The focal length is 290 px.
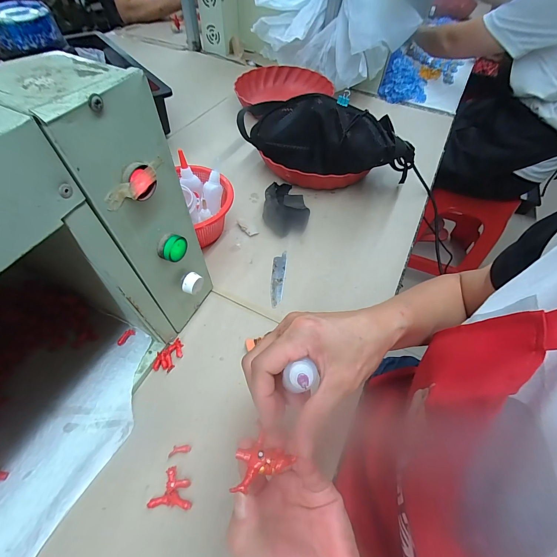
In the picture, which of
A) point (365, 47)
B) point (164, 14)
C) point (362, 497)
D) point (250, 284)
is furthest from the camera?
point (164, 14)

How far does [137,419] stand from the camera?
33.0cm

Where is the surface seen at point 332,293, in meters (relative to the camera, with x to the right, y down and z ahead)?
(0.081, 0.023, 0.440)

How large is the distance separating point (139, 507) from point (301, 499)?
17.3 cm

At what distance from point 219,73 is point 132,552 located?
1.13 m

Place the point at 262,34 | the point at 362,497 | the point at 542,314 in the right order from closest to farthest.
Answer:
the point at 542,314
the point at 362,497
the point at 262,34

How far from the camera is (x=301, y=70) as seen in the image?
778 mm

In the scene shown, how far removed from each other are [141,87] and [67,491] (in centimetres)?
37.3

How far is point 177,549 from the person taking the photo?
0.27m

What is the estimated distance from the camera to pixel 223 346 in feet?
1.27

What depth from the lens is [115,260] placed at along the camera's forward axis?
0.25m

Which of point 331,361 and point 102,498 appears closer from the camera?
point 331,361

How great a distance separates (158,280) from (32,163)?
16.4cm

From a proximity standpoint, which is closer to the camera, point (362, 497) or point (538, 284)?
point (538, 284)

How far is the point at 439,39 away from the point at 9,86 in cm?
101.5

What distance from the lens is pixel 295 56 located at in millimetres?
776

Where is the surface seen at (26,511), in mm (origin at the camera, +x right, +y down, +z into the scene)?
(-235, 218, 271)

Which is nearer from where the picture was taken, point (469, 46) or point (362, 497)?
point (362, 497)

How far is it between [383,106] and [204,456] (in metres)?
0.90

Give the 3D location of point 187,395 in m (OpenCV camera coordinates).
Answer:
(-0.109, 0.141, 0.348)

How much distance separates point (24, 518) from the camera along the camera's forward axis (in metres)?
0.27

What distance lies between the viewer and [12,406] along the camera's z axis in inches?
12.43

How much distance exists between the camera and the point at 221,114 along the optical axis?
731 millimetres
